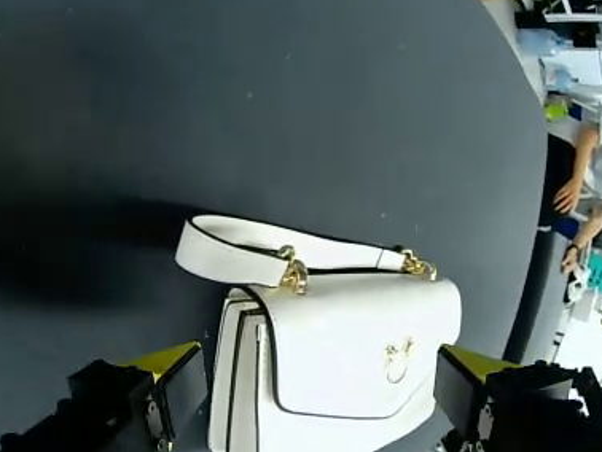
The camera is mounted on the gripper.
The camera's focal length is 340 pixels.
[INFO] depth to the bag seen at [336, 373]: 16.7cm
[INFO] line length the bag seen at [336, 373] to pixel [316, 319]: 3.6cm
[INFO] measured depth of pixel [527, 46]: 237.1cm
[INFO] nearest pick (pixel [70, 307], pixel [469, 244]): Pixel [70, 307]
